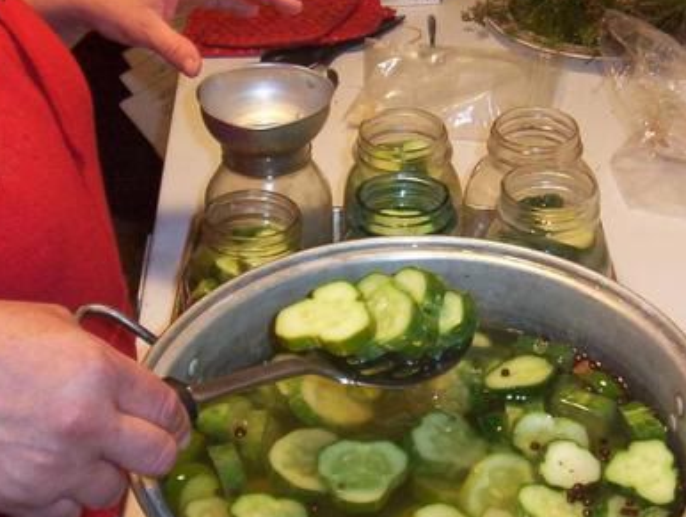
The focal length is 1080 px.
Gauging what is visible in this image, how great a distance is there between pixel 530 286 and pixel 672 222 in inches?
17.7

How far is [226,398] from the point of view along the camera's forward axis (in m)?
0.70

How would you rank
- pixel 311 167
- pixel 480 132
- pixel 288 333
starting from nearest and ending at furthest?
pixel 288 333
pixel 311 167
pixel 480 132

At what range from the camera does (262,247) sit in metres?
0.82

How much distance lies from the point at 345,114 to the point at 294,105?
1.14ft

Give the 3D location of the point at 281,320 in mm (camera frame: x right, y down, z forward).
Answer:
(-38, 39, 674)

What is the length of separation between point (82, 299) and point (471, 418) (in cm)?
36

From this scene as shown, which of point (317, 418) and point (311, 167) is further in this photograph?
point (311, 167)

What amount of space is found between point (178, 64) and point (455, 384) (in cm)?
49

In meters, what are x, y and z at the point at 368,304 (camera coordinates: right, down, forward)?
(0.02, 0.03, 0.68)

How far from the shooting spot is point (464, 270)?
74 cm

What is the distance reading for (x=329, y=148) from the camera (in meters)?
1.26

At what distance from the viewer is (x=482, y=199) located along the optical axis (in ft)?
3.23

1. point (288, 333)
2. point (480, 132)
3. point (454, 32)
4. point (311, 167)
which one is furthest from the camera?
point (454, 32)

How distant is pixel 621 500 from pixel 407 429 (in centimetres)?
15

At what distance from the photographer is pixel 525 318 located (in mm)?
746

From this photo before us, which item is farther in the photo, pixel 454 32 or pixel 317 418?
pixel 454 32

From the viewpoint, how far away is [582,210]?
33.7 inches

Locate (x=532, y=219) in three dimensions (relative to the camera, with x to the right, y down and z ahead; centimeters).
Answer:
(15, -3, 85)

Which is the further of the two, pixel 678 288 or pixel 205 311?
pixel 678 288

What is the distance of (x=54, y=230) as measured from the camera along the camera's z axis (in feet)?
2.83

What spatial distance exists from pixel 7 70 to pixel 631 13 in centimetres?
84

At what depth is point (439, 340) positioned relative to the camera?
0.68 meters
